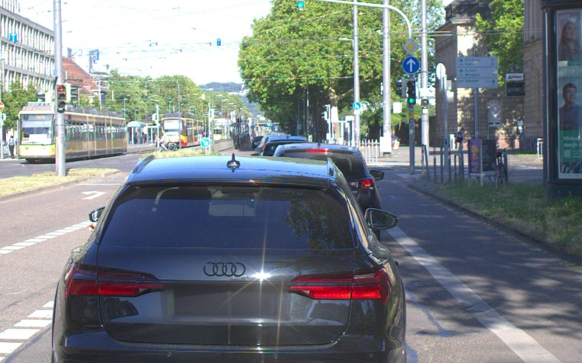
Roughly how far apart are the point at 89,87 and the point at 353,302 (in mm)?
43554

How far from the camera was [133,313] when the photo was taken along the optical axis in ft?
22.9

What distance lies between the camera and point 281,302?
6.93 metres

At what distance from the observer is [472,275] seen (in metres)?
16.8

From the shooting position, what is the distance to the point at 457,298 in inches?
568

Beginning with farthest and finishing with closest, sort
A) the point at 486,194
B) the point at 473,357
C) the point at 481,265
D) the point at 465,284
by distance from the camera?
the point at 486,194
the point at 481,265
the point at 465,284
the point at 473,357

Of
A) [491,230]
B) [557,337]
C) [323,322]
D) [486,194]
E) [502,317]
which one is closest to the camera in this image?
[323,322]

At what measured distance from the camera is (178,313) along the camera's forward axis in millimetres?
6624

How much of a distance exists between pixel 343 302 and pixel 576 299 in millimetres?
7877

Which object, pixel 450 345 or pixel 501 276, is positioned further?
pixel 501 276

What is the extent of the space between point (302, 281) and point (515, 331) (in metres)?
5.54

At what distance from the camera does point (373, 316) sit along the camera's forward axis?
22.7 ft

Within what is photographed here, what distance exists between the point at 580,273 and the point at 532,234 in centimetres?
520

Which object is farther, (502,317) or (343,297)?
(502,317)

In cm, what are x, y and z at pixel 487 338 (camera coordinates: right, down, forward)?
(155, 123, 1153)

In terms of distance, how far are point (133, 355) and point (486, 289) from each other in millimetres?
8766

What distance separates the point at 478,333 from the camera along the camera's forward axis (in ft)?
39.5

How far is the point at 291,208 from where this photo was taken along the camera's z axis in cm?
705

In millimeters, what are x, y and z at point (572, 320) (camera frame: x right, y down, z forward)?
(2442, 1201, 12678)

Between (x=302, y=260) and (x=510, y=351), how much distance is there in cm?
434

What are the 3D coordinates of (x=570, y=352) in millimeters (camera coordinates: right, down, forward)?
(2060, 1251, 10771)

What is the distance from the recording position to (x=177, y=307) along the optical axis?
21.4 ft

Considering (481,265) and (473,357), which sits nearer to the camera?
(473,357)
